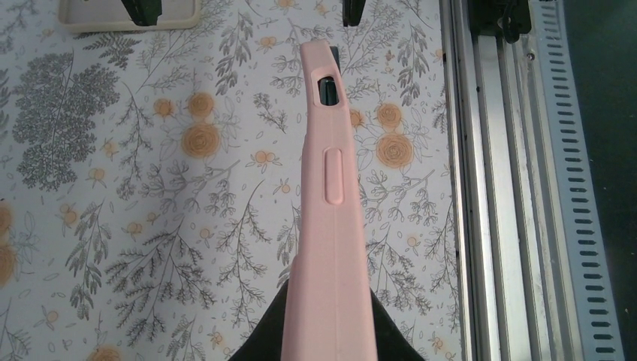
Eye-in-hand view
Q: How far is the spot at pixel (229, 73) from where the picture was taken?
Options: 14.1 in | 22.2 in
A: 14.1 in
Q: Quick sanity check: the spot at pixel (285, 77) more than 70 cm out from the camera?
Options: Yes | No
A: No
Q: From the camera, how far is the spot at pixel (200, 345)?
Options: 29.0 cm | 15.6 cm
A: 29.0 cm
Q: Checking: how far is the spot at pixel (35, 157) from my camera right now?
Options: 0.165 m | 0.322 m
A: 0.322 m
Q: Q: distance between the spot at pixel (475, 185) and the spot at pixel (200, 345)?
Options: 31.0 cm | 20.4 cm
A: 31.0 cm
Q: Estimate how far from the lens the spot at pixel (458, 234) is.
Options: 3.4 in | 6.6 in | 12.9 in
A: 12.9 in
